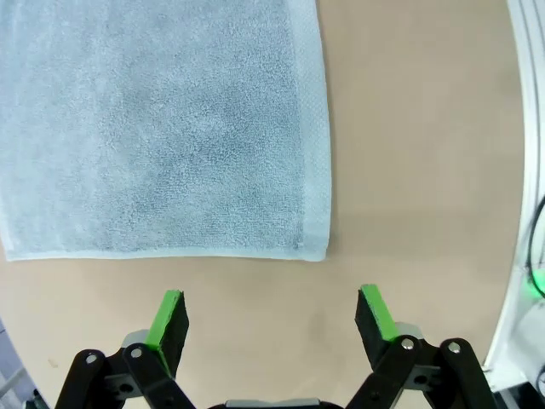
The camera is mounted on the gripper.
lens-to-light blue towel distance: 20.2 centimeters
